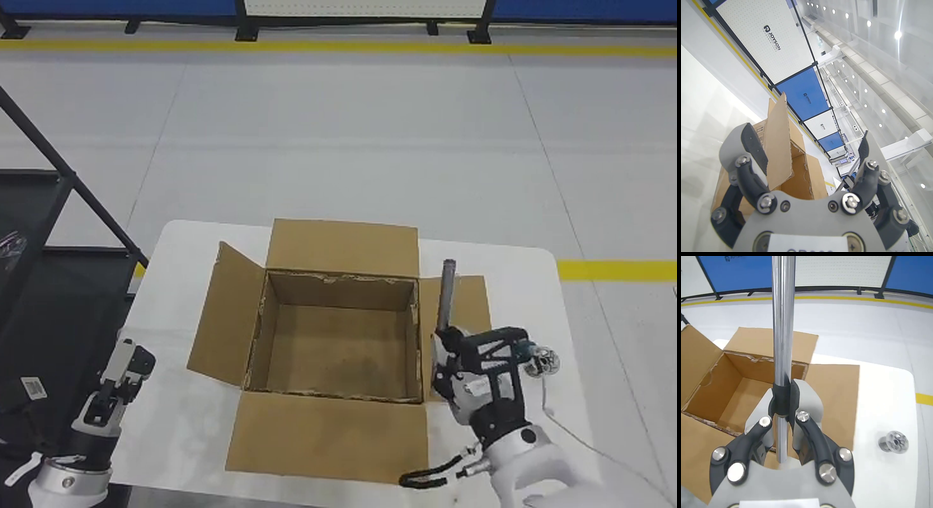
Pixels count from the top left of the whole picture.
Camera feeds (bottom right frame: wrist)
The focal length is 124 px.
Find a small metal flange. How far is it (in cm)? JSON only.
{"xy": [893, 442], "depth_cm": 31.2}
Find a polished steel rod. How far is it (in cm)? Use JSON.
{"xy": [782, 325], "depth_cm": 9.6}
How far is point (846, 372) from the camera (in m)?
0.30
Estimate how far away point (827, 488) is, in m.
0.06
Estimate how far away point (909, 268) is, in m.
1.35
